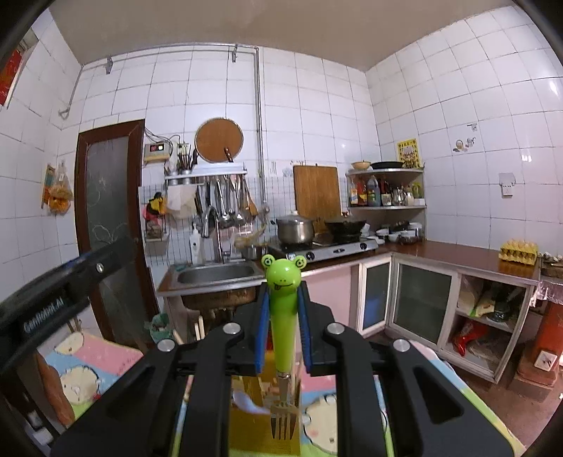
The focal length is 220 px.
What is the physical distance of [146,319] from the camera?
138.9 cm

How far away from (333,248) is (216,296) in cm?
74.5

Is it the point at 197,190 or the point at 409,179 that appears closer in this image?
the point at 197,190

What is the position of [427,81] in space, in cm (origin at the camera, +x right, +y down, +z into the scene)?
(132.6, -136.3, 128.4)

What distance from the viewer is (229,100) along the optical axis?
148.8 cm

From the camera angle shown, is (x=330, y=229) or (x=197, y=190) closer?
(x=197, y=190)

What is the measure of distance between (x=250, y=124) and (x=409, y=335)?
2031 millimetres

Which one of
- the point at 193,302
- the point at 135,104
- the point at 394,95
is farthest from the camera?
the point at 394,95

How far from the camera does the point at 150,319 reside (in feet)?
4.580

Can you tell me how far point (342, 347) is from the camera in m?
0.065

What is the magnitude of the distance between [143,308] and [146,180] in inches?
38.80

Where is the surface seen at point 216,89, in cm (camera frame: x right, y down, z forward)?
(-53.5, -115.7, 143.7)

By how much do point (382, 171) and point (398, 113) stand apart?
753 mm

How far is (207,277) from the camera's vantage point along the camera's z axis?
1.138 m

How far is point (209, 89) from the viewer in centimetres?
141.6

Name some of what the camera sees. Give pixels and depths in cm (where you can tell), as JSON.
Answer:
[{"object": "green frog-handled fork", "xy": [283, 281], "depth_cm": 10.7}, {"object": "yellow basket", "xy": [246, 436]}]

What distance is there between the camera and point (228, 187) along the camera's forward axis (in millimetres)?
1498

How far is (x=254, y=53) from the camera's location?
58.69 inches
